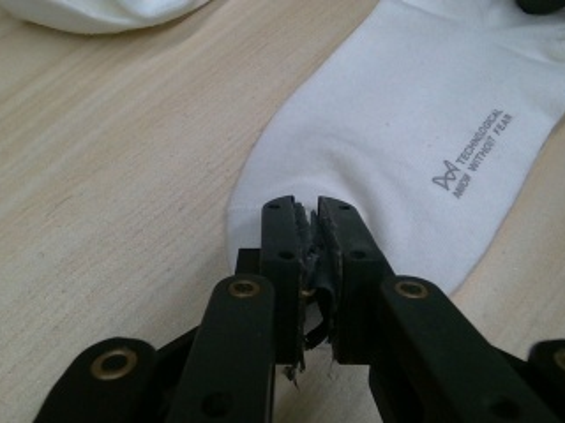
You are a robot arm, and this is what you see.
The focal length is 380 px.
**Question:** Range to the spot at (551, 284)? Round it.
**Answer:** It's about 0.12 m away.

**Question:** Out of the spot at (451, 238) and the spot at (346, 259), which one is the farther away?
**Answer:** It's the spot at (451, 238).

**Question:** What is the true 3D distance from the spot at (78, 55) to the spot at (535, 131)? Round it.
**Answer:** It comes to 0.17 m.

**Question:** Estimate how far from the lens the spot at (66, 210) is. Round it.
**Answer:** 0.11 m, roughly.

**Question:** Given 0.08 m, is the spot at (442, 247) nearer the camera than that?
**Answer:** Nope

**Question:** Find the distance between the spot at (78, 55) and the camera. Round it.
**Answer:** Its depth is about 0.14 m.

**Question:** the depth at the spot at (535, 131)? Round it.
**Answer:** Approximately 0.14 m.

